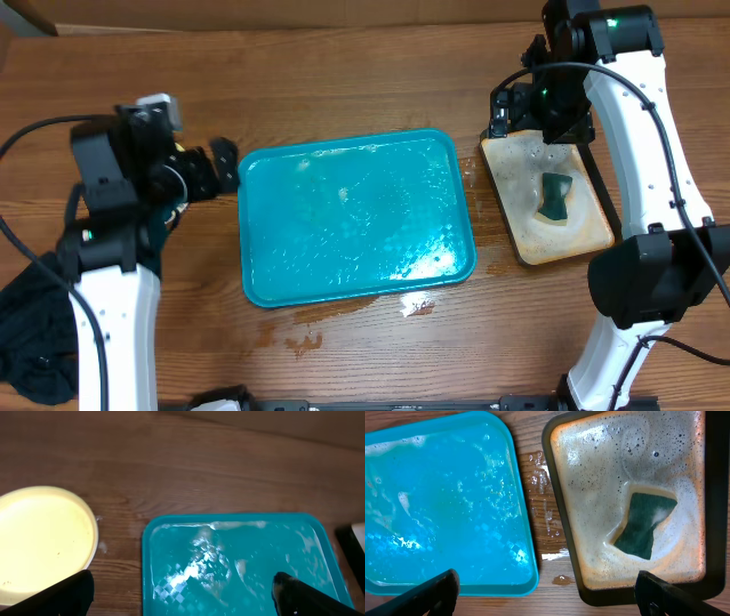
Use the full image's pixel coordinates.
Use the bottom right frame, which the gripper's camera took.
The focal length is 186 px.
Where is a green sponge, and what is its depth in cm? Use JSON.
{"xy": [644, 525], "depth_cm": 23.6}
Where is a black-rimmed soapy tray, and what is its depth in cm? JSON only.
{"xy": [561, 508], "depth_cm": 26.5}
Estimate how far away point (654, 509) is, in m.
0.226
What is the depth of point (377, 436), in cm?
28.3
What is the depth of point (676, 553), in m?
0.260
